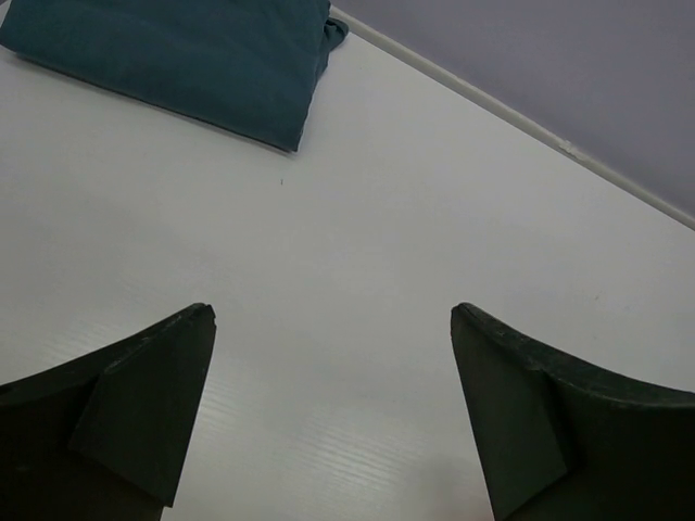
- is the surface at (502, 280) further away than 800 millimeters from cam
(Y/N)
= N
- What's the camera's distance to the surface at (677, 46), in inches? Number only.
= 17.6
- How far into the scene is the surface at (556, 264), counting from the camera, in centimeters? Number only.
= 46.7
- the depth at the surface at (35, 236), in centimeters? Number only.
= 29.7
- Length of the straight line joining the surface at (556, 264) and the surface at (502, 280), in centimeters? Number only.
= 8.4
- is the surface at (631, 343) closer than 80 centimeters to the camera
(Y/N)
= Y
